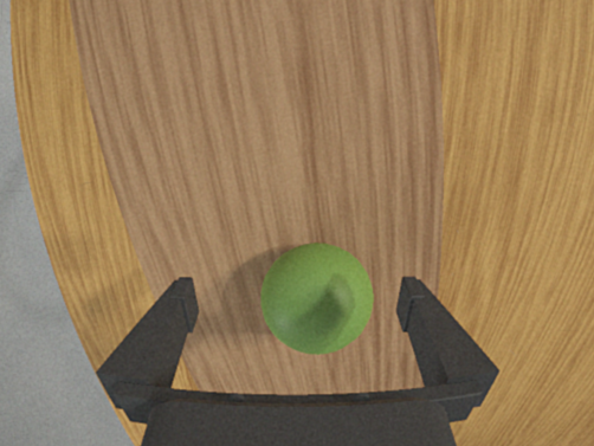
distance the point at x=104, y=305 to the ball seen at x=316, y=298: 0.190 m
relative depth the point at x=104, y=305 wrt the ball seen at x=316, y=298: 0.084 m
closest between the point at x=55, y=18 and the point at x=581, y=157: The point at x=55, y=18
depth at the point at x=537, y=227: 0.228 m
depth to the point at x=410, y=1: 0.167 m
